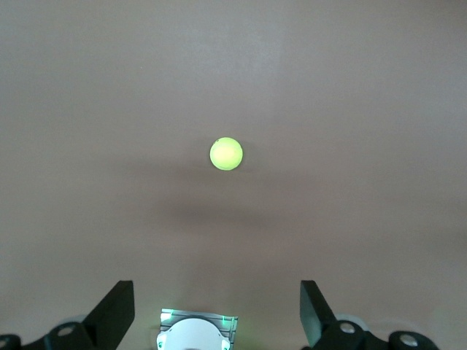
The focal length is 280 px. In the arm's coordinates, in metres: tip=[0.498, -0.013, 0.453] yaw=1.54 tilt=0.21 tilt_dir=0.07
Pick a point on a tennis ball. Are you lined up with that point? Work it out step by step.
Tennis ball: at (226, 154)
Going straight down, the gripper lands at: (225, 148)
Offset right in the image ≈ 0.002 m
Offset up in the image ≈ -0.012 m
Image right, in the arm's axes = (cos(yaw), sin(yaw)) = (cos(1.54), sin(1.54)) = (0.031, 1.000)
Image up, in the arm's axes = (-sin(yaw), cos(yaw)) = (-1.000, 0.031)
Move = offset right · image right + offset up · image up = 0.002 · (0.031, 1.000) + (-0.012) · (-1.000, 0.031) = (0.012, 0.002) m
Target = tip + move = (0.498, -0.013) + (0.012, 0.002) = (0.510, -0.011) m
Length of the move = √(0.012² + 0.002²) = 0.012 m
Lined up (within 0.02 m)? 0.012 < 0.02, so yes
